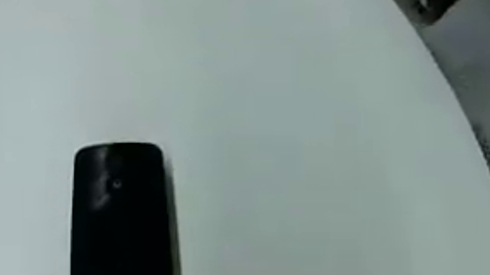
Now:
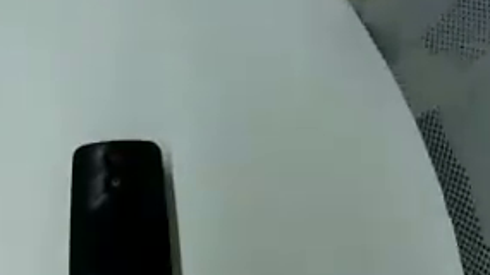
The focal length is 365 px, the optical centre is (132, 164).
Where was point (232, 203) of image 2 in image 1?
[358, 206]
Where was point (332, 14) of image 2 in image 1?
[401, 37]
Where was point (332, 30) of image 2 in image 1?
[403, 52]
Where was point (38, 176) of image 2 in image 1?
[186, 180]
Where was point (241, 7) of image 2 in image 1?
[330, 26]
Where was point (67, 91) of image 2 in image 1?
[198, 96]
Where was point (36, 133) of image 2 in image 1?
[175, 136]
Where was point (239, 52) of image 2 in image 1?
[339, 69]
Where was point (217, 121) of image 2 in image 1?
[335, 132]
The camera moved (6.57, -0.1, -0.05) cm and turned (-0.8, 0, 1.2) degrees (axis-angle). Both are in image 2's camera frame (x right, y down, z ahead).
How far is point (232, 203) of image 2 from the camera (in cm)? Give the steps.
Same point in image 1: (358, 206)
Lens distortion: too large to triangulate
Estimated depth ≈ 15.0 cm
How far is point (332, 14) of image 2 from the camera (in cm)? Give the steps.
Same point in image 1: (401, 37)
Lens distortion: too large to triangulate
Estimated depth ≈ 21.3 cm
